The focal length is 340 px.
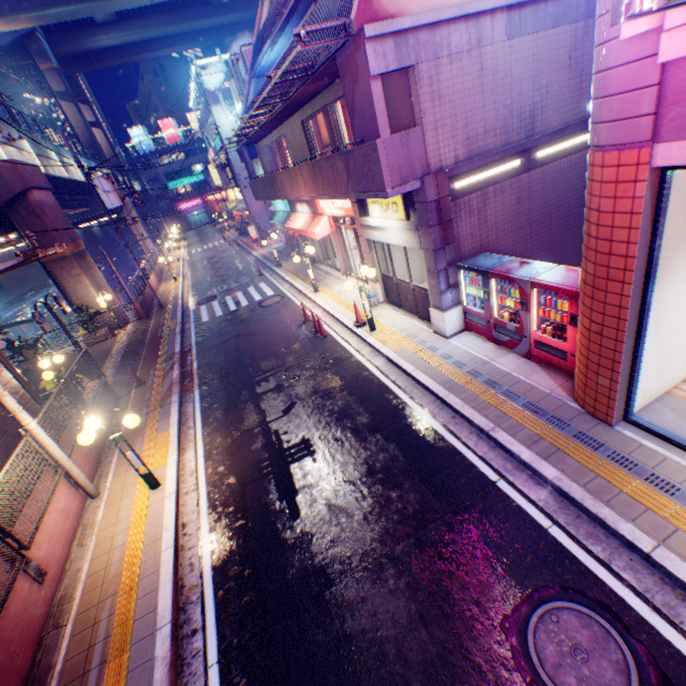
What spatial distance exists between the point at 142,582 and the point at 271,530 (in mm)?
2314

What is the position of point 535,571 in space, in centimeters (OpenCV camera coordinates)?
(266, 316, 474)

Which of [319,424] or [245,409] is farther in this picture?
[245,409]

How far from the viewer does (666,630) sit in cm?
392

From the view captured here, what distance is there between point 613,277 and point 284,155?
1789cm

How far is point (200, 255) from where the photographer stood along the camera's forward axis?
39.1 metres

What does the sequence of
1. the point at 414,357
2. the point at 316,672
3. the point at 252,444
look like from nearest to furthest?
1. the point at 316,672
2. the point at 252,444
3. the point at 414,357

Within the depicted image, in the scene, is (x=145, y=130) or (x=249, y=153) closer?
(x=249, y=153)

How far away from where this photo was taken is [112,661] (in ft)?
16.5

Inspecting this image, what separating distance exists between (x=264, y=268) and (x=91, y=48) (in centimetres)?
4292

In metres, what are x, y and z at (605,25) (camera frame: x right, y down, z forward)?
(3.04, -3.69, 3.98)

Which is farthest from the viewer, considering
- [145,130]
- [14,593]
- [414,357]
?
[145,130]

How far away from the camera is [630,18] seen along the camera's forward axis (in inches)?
99.9

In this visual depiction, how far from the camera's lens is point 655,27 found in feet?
11.3

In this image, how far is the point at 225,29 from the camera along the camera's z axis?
165ft

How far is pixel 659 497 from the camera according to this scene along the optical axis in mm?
4918

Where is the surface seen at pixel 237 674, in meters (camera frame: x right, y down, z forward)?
(-1.43, 4.50, 4.66)

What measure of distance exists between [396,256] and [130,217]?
45.6m

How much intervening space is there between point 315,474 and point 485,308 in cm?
582

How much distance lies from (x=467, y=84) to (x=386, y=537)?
9.52 metres

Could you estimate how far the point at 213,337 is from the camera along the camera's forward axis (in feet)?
52.0

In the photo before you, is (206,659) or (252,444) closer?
(206,659)

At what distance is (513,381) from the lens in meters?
7.76
